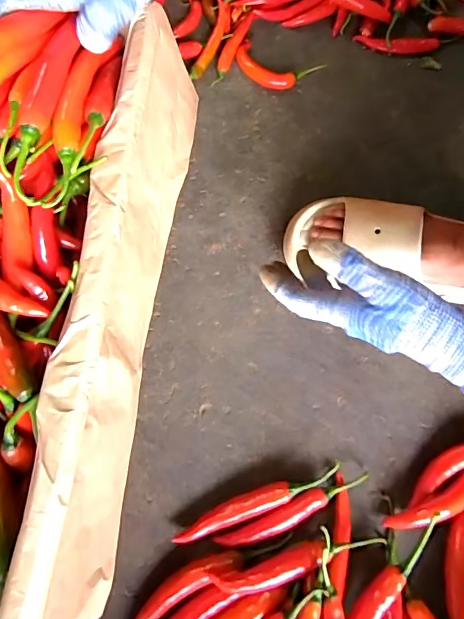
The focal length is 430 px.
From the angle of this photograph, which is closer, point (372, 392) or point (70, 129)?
point (70, 129)

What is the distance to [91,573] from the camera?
1.020 ft

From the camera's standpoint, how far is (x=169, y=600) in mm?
425

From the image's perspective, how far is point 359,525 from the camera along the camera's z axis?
46.7cm

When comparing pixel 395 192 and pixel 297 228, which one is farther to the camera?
pixel 395 192

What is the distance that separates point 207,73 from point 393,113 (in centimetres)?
25.2

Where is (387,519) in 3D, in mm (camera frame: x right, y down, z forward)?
(144, 187, 467)

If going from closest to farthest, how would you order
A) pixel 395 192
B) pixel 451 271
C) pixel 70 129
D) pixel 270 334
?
pixel 70 129 → pixel 451 271 → pixel 270 334 → pixel 395 192

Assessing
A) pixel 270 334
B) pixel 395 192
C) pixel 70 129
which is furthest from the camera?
pixel 395 192

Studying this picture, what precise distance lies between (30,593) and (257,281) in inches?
13.17

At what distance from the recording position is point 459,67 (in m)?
0.553

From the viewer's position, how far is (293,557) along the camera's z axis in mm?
440

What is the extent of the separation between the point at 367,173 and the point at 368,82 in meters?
0.134

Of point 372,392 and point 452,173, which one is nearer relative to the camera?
point 372,392

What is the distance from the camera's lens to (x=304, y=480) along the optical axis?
1.510 feet

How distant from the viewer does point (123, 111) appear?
279 millimetres

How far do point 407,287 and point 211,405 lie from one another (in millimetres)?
253

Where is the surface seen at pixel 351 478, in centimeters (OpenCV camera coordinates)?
(11.2, 15.3, 46.8)

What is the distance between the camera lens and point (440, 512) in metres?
0.457

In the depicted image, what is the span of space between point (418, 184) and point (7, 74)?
475mm

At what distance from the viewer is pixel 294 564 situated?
0.435 m

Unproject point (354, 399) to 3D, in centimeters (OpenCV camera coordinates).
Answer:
(12.4, 8.5, 48.5)

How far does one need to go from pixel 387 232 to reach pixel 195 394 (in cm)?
25.4
